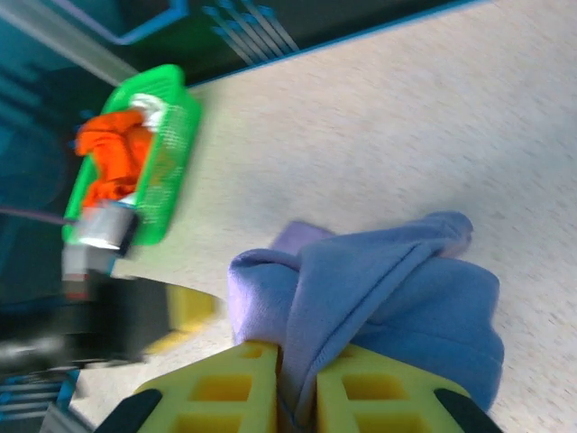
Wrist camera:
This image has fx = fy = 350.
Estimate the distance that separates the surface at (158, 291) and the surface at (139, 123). From the surface at (158, 291) to the surface at (139, 123) it is 58.8 cm.
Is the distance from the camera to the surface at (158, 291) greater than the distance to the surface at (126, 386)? No
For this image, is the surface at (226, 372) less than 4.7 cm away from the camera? No
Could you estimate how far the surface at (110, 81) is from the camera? Along the camera's viewing axis, the surface at (110, 81) is 81.1 cm out.
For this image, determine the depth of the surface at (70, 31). The z-distance from the camera to the surface at (70, 31) is 71.4 cm.
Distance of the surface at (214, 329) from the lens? Looking through the camera, the surface at (214, 329) is about 53.1 cm away.
